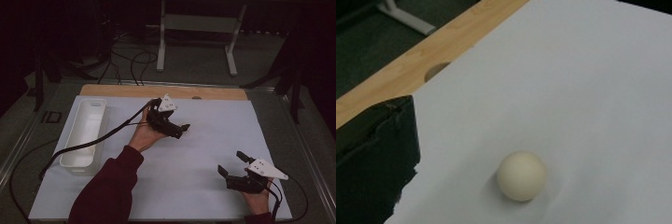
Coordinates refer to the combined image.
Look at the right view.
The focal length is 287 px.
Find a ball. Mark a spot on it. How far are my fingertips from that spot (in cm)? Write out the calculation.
Where the fingertips would meet: at (555, 116), depth ≈ 11.4 cm
Ball: at (522, 176), depth ≈ 21.8 cm
Ahead = object depth − fingertip depth = 21.8 − 11.4 = 10.4 cm
Right of the fingertips ≈ -1.6 cm
Down from the fingertips ≈ 5.2 cm
Distance = √(ahead² + right² + down²) = √(10.4² + (-1.6)² + 5.2²) = 11.7 cm
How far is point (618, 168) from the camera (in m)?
0.255
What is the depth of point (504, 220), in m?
0.230
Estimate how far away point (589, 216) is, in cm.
22.8
